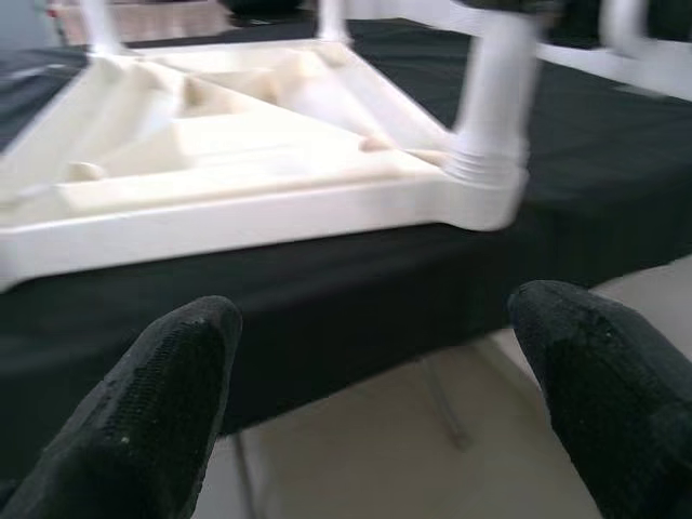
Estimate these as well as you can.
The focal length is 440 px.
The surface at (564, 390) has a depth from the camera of 7.9cm.
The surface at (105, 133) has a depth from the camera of 41.1cm.
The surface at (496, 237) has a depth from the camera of 32.5cm.
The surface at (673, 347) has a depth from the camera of 6.7cm.
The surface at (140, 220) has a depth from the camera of 27.4cm.
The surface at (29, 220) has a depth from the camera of 27.3cm.
